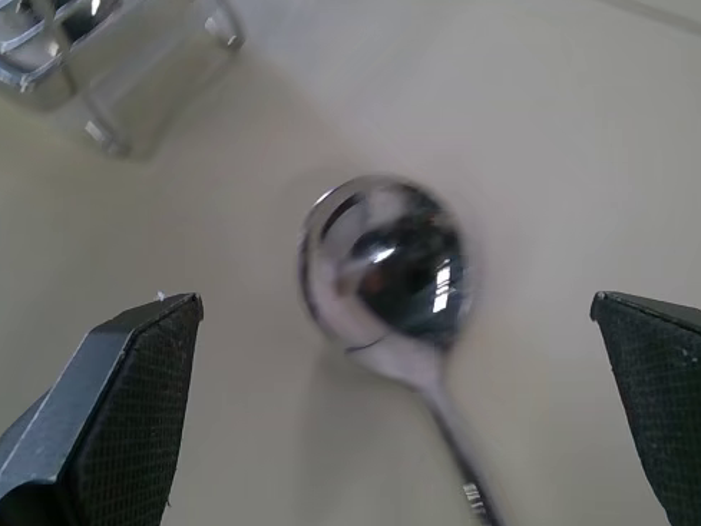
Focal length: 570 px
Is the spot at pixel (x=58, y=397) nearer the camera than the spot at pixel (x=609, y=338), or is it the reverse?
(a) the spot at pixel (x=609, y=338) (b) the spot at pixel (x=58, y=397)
(b) the spot at pixel (x=58, y=397)
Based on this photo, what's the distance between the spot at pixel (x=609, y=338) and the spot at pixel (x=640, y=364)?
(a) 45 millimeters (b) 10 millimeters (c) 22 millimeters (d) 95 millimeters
(b) 10 millimeters
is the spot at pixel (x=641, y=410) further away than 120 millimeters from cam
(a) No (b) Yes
(a) No
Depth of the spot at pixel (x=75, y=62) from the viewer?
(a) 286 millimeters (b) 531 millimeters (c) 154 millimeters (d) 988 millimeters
(c) 154 millimeters
